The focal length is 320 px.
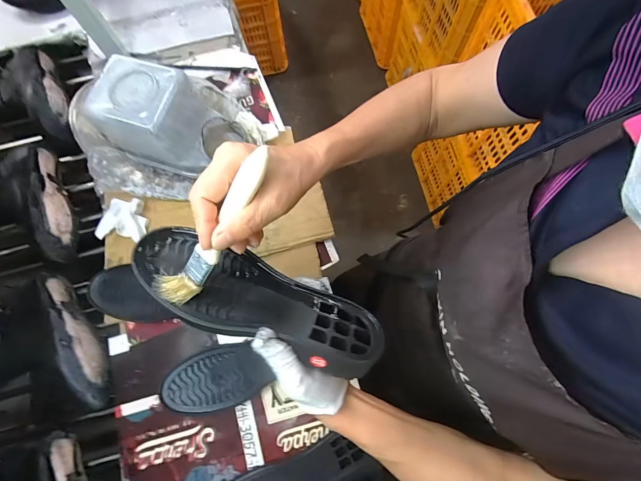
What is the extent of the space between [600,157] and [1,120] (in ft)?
2.978

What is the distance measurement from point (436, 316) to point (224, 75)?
0.542 m

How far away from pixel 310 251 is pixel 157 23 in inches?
21.98

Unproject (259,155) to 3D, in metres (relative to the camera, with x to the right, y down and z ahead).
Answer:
(-0.043, -0.060, 0.224)

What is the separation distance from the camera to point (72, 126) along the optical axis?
51.3 cm

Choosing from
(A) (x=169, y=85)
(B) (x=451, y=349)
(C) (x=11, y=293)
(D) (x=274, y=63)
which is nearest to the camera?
(B) (x=451, y=349)

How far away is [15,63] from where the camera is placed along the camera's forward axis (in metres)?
0.595

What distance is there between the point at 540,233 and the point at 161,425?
494mm

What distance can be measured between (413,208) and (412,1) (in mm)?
743

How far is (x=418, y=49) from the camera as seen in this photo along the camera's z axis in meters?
1.140

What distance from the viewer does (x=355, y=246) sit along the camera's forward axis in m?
1.261

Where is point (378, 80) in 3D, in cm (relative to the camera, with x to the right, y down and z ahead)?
(28.0, -77.4, 152.0)

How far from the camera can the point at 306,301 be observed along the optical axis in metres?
0.283

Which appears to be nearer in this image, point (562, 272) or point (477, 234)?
point (562, 272)

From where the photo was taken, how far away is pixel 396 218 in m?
1.294

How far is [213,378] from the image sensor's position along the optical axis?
0.432 metres

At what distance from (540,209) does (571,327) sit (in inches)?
3.12

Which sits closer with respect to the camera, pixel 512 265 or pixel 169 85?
pixel 512 265

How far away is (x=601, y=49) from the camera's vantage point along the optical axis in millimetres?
202

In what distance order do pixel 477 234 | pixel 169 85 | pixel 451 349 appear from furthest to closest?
pixel 169 85 → pixel 451 349 → pixel 477 234

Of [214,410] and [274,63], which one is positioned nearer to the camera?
[214,410]

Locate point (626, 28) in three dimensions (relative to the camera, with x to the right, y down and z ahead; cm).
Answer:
(17.8, -12.3, 18.3)

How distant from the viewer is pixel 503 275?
0.234 metres
